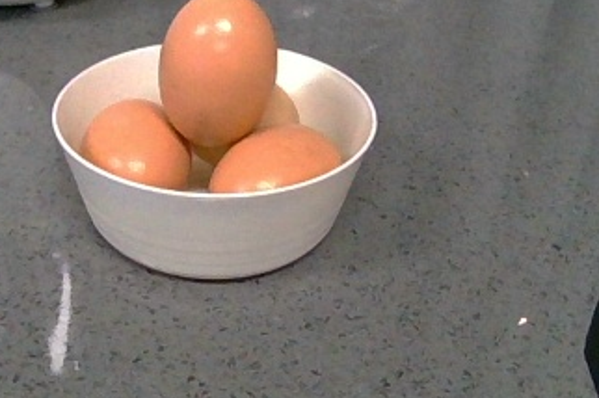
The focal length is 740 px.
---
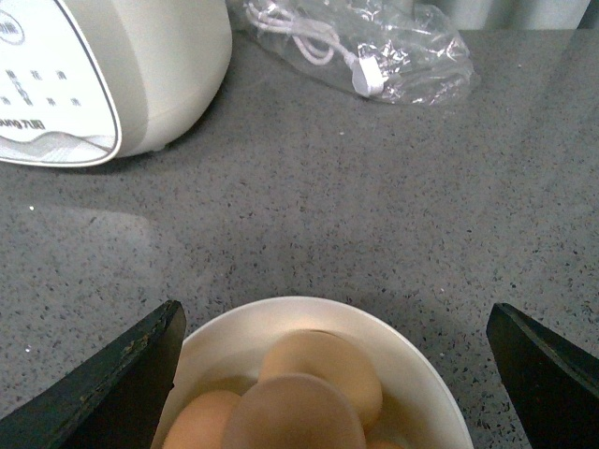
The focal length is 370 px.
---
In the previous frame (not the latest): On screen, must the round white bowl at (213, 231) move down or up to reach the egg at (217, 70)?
Up
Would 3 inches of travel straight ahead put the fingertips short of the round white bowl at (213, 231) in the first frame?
Yes
